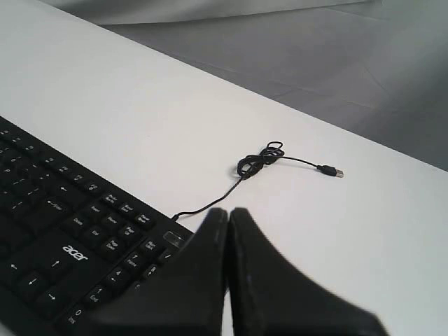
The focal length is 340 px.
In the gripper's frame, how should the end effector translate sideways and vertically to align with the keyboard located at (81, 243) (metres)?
0.114 metres to the left and 0.092 metres down.
